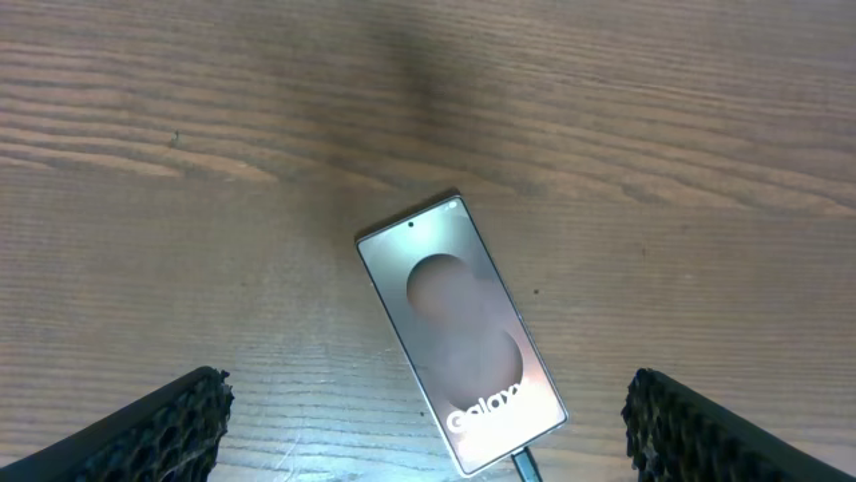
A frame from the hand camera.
> Along the gripper's pointing direction, how far is the fingertip plane from the phone at (474, 356)?
[A] 14.2 centimetres [B] 27.8 centimetres
A
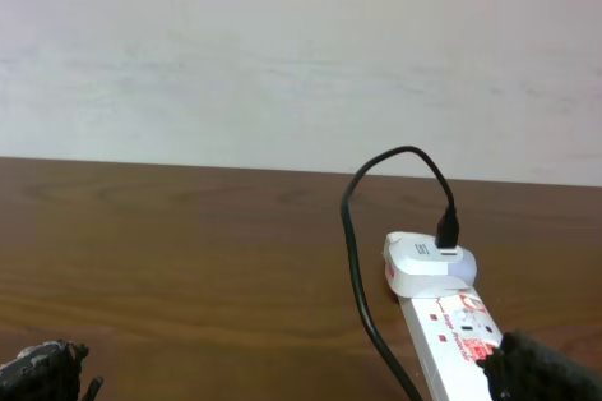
> Along the gripper's pointing direction, how far is the fingertip plane from the white adapter at (429, 272)?
[A] 10.0 centimetres [B] 98.7 centimetres [C] 46.1 centimetres [D] 21.5 centimetres
D
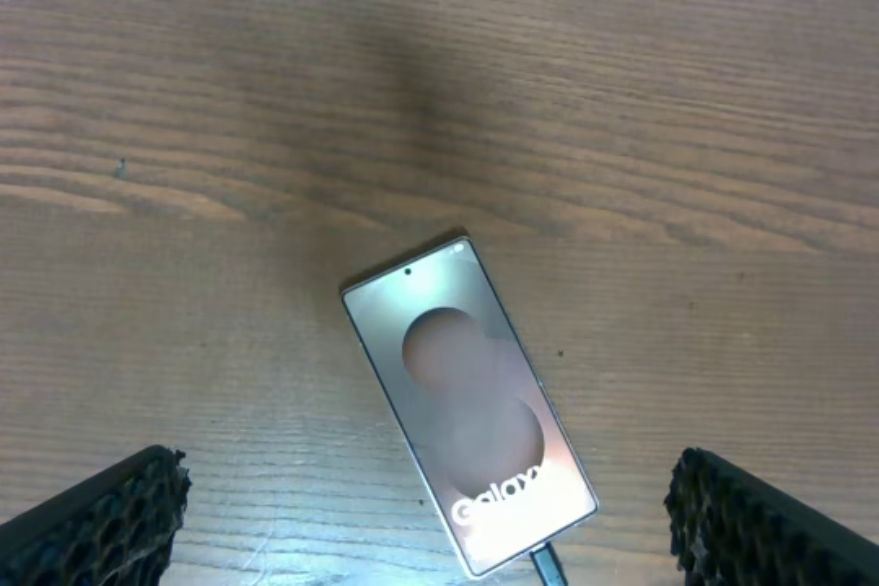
> Along the gripper's pointing direction, how far is the fingertip plane from the phone at (487, 441)?
[A] 20.4 centimetres [B] 14.0 centimetres
B
